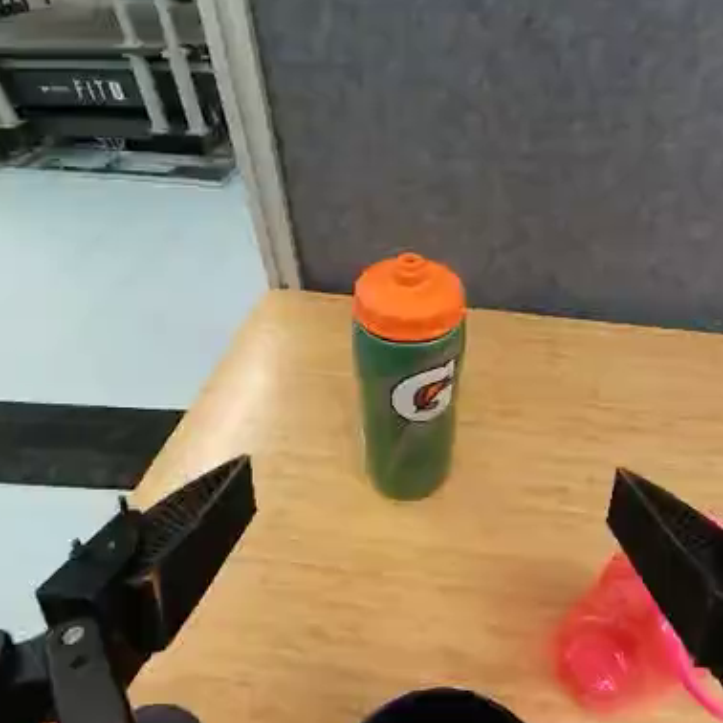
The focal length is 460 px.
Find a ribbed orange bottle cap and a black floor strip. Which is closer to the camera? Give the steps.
Ribbed orange bottle cap: pixel (406, 297), depth ≈ 26.7 cm
Black floor strip: pixel (65, 454), depth ≈ 126.5 cm
Comparison: 26.7 < 126.5
Closer to the camera: ribbed orange bottle cap
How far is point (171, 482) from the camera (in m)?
0.41
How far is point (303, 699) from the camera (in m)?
0.30
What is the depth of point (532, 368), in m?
0.53
